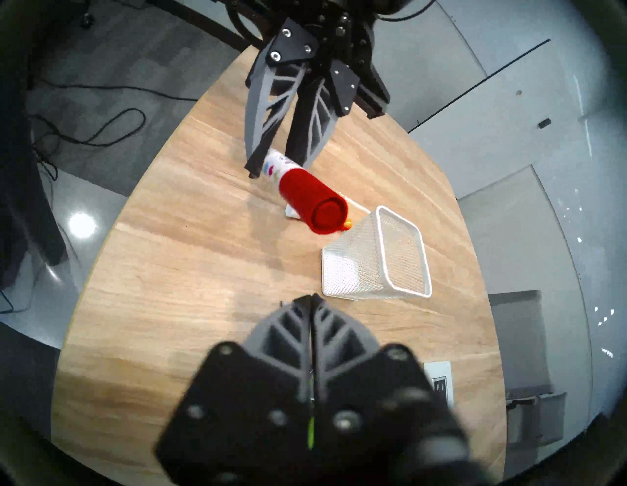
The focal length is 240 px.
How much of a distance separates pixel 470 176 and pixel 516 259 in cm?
98.3

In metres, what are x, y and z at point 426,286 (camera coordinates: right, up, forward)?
(0.139, -0.059, 0.277)

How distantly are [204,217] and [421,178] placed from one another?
71.9 centimetres

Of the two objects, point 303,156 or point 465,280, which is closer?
point 303,156

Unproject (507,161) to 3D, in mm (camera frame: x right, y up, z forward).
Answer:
(2005, 765, 2129)

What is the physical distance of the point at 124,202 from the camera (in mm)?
769

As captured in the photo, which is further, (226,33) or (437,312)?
(226,33)

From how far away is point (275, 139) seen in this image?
0.366 meters

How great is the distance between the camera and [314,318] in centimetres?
9.4

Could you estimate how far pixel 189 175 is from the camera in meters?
0.253

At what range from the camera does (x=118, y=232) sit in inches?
7.49

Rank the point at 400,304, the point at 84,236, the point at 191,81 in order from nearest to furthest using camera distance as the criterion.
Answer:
the point at 400,304, the point at 84,236, the point at 191,81

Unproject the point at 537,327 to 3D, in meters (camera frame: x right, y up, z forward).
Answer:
(0.936, -0.375, 0.797)

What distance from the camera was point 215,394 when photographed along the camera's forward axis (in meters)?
0.056

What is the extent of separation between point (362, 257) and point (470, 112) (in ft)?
7.334

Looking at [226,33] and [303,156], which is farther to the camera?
[226,33]

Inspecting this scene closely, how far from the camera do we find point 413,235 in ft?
1.017

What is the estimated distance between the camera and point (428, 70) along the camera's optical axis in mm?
1686

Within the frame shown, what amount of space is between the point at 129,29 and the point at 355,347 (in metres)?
1.979

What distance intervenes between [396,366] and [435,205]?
799 mm

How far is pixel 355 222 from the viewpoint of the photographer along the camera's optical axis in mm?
422

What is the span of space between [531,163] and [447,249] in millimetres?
2496

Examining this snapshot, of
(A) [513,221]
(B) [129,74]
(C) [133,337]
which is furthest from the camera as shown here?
(A) [513,221]
